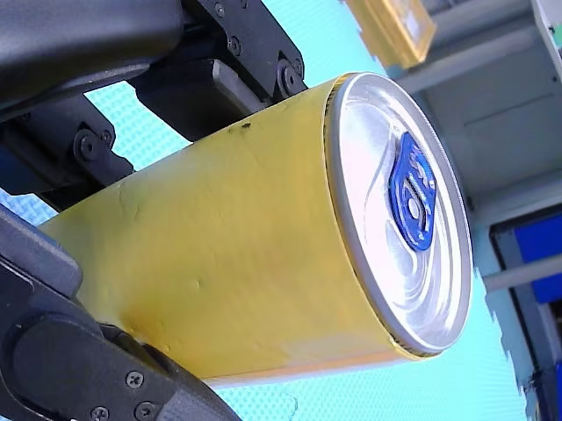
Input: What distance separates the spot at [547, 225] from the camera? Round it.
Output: 7 ft
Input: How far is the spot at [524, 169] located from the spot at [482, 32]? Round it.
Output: 2 ft
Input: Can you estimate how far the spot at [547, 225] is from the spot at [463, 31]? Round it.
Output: 3 ft
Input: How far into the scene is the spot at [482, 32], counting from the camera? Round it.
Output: 6 ft
